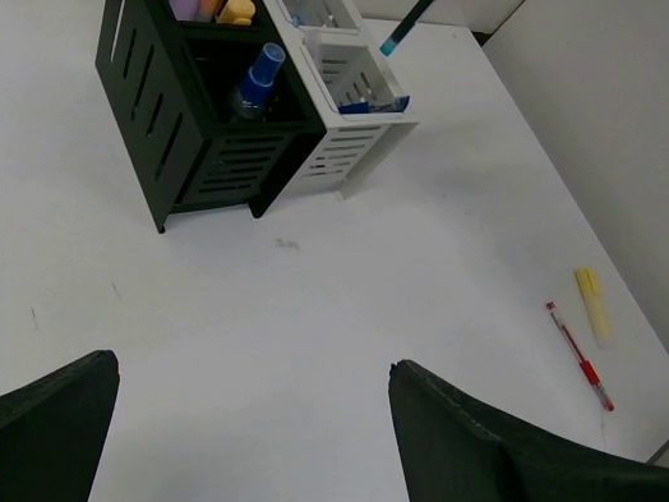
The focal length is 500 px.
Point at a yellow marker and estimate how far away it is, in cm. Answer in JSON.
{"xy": [589, 304], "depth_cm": 68.1}
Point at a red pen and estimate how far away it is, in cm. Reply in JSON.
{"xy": [581, 358], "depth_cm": 63.1}
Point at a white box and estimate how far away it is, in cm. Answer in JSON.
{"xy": [353, 141], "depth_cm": 44.3}
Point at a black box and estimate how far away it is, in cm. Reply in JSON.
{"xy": [153, 109], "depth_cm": 38.9}
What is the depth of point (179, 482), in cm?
36.8
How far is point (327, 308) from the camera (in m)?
0.488
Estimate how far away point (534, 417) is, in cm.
55.7
